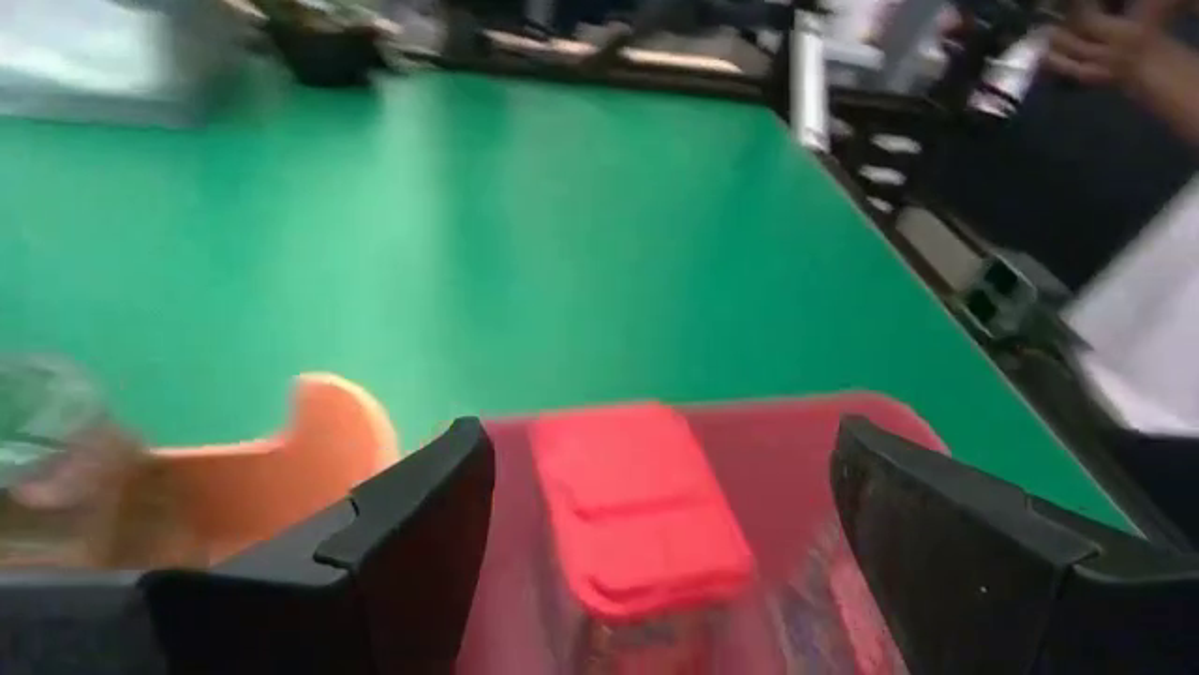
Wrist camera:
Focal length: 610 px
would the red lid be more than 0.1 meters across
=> no
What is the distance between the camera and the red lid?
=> 0.160 meters
